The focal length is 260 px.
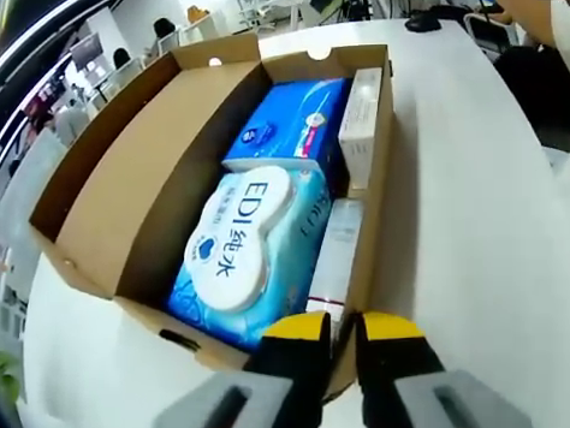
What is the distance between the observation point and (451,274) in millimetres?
160

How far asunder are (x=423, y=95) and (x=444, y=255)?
0.774 feet

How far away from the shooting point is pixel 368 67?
0.231 metres

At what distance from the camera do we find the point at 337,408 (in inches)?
5.55

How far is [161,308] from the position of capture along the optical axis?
0.582 feet

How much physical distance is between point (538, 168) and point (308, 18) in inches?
101.57

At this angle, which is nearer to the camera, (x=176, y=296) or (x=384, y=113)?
(x=176, y=296)

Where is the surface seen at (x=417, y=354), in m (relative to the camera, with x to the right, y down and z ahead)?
(0.044, 0.052, 0.071)

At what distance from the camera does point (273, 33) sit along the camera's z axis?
305.3 cm

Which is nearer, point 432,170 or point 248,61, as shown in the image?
point 432,170

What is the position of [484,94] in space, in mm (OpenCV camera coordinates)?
(276, -173, 245)

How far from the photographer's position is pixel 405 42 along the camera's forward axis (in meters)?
0.392

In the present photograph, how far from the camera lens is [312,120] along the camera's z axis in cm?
21.8

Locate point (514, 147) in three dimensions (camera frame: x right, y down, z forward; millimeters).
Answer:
(253, -75, 188)

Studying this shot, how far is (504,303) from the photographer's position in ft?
0.421

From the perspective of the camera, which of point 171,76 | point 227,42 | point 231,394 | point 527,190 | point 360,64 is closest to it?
point 231,394

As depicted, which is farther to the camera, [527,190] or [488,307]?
[527,190]

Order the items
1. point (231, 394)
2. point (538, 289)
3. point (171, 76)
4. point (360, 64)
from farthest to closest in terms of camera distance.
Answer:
point (171, 76)
point (360, 64)
point (538, 289)
point (231, 394)

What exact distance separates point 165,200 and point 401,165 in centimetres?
22.4

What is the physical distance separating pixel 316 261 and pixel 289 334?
8.4cm

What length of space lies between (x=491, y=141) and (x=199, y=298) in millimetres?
326

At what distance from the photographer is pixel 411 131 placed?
0.252 metres

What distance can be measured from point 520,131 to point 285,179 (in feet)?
0.951
